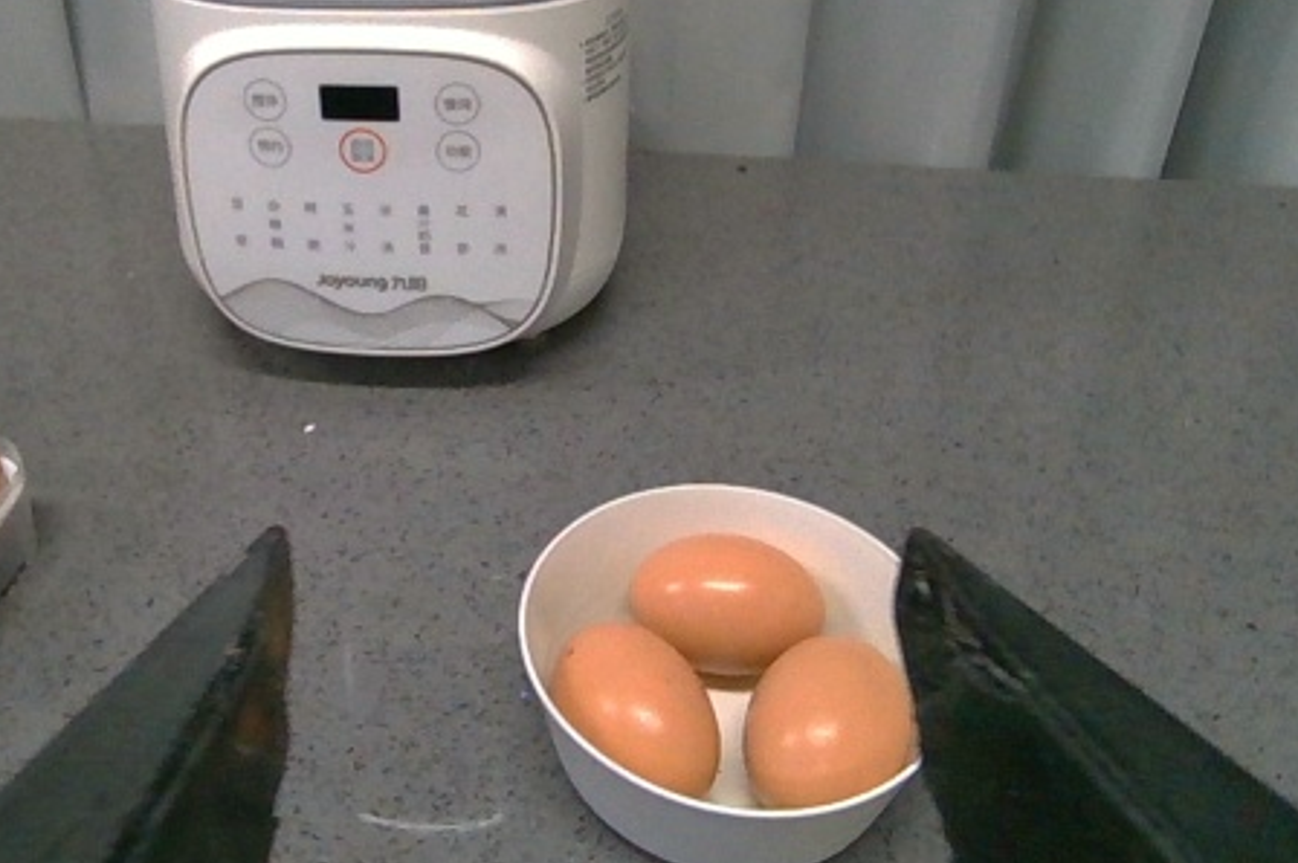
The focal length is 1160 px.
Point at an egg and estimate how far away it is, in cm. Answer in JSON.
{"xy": [830, 731], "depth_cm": 29.7}
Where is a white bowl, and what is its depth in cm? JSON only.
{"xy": [725, 835], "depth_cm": 28.3}
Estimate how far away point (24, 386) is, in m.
0.508
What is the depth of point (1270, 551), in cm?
40.8
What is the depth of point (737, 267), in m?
0.594
